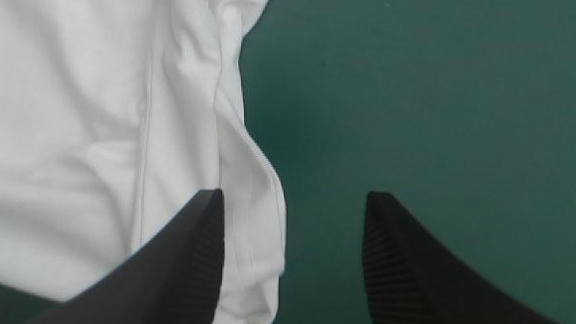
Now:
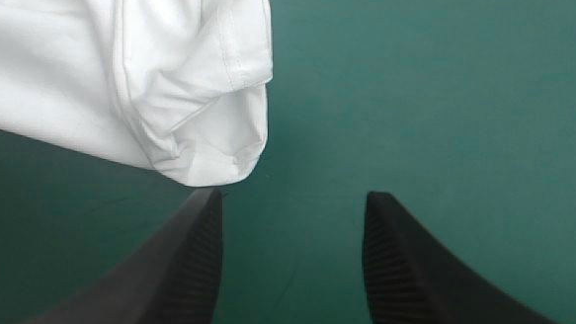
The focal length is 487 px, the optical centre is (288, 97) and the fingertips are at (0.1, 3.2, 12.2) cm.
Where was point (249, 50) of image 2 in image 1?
[262, 254]
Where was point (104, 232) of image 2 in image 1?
out of view
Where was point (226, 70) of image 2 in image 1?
[239, 271]
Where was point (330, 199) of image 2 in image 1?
out of view
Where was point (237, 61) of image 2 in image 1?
[250, 263]
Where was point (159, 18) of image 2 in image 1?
[177, 200]
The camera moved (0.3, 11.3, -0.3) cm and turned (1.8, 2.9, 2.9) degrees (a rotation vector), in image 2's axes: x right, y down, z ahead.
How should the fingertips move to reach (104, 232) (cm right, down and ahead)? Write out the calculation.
Same point in image 1: out of view, so can't triangulate
Depth by eye ~ 27.1 cm
Right of the camera = (x - centre x) * depth / focal length = (104 - 288) * 27.1 / 487 = -10.2 cm
Down from the camera = (y - centre y) * depth / focal length = (232 - 97) * 27.1 / 487 = 7.5 cm
Offset = (right, down, depth) - fingertips = (-10.2, 7.5, 27.1) - (0.1, 3.2, 12.2) = (-10.3, 4.3, 14.9) cm
Would closing now pinch that exact spot? no
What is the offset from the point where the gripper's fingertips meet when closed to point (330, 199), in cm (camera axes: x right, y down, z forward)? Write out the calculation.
Same point in image 1: out of view, so can't triangulate
Depth by eye ~ 28.3 cm
Right of the camera = (x - centre x) * depth / focal length = (330 - 288) * 28.3 / 487 = 2.4 cm
Down from the camera = (y - centre y) * depth / focal length = (199 - 97) * 28.3 / 487 = 5.9 cm
Offset = (right, down, depth) - fingertips = (2.4, 5.9, 28.3) - (0.1, 3.2, 12.2) = (2.3, 2.7, 16.1) cm
Would closing now pinch that exact spot? no
